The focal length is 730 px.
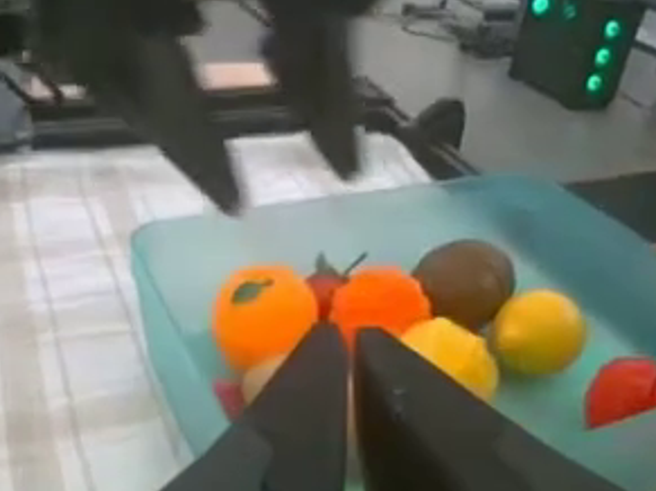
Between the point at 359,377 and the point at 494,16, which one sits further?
the point at 494,16

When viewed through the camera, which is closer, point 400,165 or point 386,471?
point 386,471

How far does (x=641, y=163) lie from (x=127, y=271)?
2900 mm

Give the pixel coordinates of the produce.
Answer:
[377,305]

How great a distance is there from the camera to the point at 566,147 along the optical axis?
302.3 centimetres

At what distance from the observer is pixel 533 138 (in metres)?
3.077

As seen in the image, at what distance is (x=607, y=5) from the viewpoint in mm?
3251

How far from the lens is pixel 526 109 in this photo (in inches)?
132.16

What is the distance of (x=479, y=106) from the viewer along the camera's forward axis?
3.318 m

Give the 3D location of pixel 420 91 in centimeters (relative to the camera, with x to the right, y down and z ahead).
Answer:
(41.7, -71.0, 339.6)

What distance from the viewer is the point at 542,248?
463mm

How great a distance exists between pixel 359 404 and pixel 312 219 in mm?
305

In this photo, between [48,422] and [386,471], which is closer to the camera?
[386,471]

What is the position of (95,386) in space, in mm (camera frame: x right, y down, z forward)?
(-113, 68, 345)

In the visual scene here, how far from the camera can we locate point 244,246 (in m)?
0.377

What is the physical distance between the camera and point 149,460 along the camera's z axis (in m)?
0.311

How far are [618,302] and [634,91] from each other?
11.949ft

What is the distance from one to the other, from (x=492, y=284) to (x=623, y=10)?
3.277m
